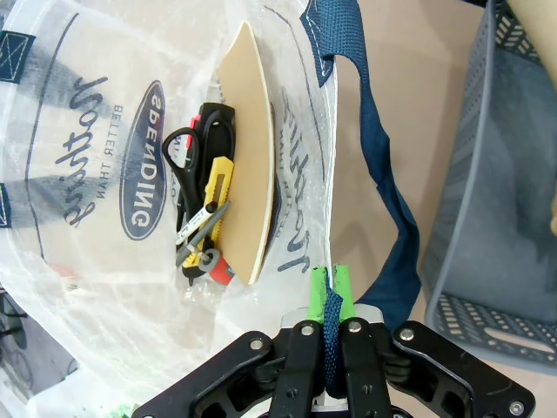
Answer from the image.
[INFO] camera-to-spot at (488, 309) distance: 254 mm.
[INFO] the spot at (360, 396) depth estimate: 71 mm.
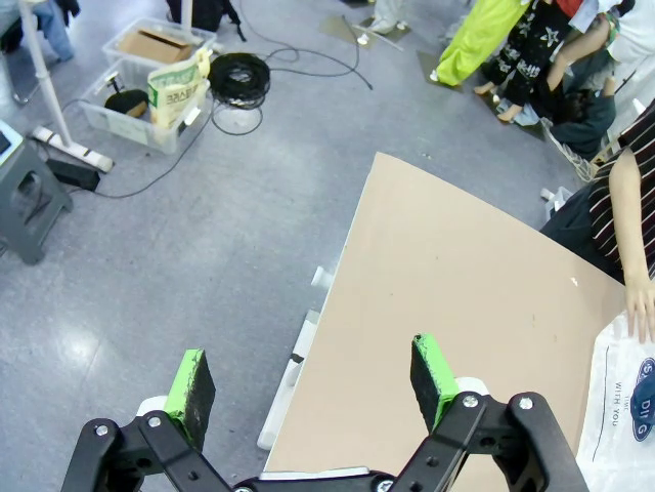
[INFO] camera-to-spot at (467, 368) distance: 459 mm.
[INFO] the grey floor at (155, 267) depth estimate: 1346 mm.
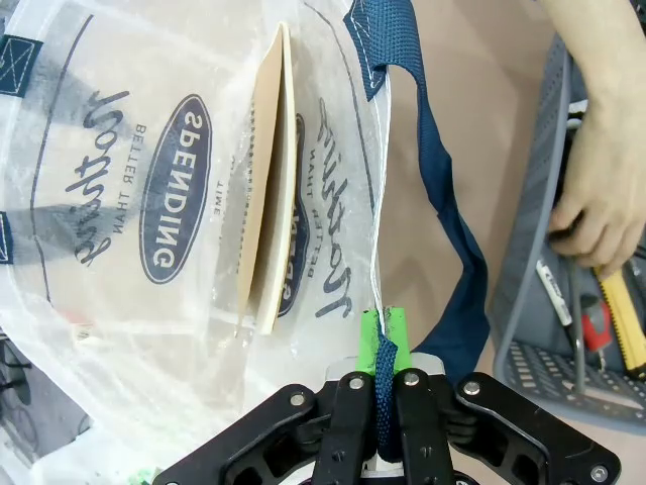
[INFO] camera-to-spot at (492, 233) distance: 303 mm.
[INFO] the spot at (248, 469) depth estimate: 84 mm.
